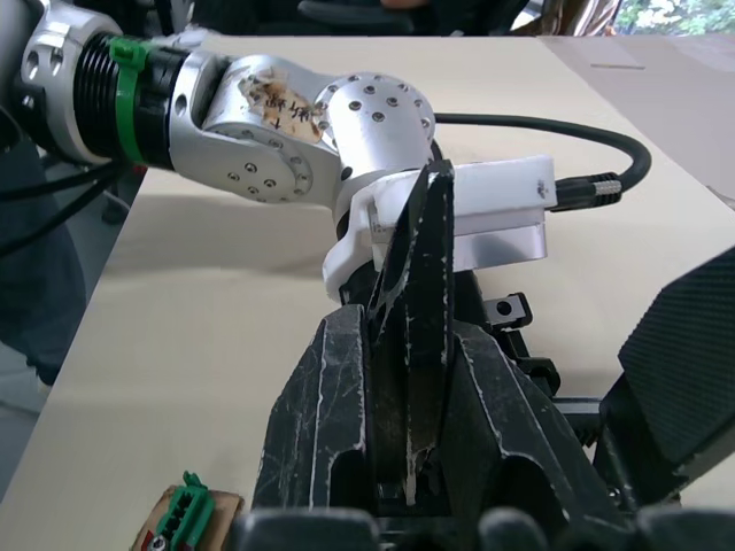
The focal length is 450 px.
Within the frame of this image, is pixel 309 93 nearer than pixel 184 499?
No

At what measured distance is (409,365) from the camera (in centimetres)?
7.3

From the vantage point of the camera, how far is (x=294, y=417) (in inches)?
2.47

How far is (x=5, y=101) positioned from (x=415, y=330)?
21.5cm

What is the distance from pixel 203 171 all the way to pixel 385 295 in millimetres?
156

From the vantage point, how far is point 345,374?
6.8cm

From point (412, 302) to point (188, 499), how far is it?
0.132 meters

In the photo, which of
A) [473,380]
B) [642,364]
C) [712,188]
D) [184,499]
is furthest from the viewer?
[712,188]

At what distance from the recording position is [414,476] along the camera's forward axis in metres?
0.080

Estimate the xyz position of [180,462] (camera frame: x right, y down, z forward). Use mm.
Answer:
(-71, 71, 169)

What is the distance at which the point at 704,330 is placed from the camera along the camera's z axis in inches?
3.40

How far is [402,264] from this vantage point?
0.258 feet

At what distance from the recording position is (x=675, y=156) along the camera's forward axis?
325mm

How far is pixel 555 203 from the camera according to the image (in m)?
0.121

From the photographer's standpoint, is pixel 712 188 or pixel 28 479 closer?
pixel 28 479

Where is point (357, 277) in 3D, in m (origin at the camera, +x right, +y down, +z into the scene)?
(-0.004, 0.001, 0.185)

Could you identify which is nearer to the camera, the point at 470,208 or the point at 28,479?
the point at 470,208

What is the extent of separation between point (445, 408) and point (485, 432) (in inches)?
0.59

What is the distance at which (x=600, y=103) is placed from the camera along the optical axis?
1.281ft

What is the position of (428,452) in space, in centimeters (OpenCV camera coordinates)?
(1.1, 3.2, 7.9)

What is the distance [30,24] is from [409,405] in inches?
8.85

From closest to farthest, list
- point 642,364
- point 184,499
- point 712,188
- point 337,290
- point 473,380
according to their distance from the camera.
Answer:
1. point 473,380
2. point 642,364
3. point 184,499
4. point 337,290
5. point 712,188
